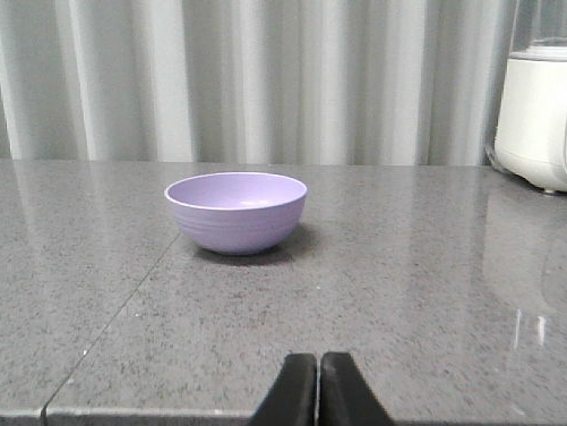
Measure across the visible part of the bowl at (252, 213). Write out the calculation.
Physical size ≈ 11.3 cm
Endpoints: (172, 213), (300, 213)
Apparent size = 300 − 172 = 128 px
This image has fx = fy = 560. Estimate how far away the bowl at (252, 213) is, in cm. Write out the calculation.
Distance = focal length × physical size / apparent size = 560 × 11.3 / 128 = 49.4 cm
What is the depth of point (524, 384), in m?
0.339
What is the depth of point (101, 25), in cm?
85.5
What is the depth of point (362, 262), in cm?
51.5
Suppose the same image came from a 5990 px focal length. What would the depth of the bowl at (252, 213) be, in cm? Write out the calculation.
Distance = focal length × physical size / apparent size = 5990 × 11.3 / 128 = 528.8 cm
